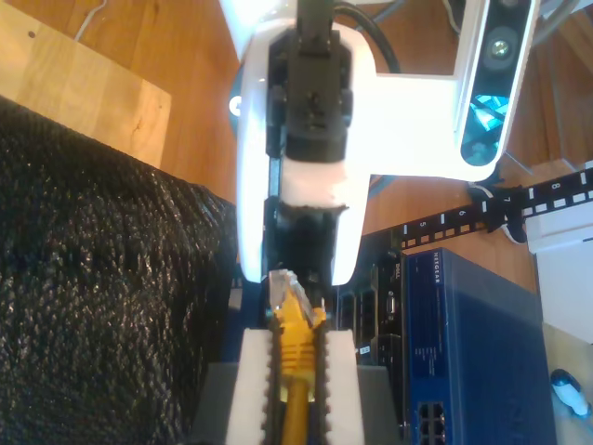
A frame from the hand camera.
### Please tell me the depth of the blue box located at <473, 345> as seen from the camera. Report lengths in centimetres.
54.5 cm

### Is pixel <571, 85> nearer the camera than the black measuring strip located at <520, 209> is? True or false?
false

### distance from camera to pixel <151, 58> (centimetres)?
176.8 cm

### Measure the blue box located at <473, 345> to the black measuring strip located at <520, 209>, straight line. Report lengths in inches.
5.5 in

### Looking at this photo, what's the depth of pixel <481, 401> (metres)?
0.531 m

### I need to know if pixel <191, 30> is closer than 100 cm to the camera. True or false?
false

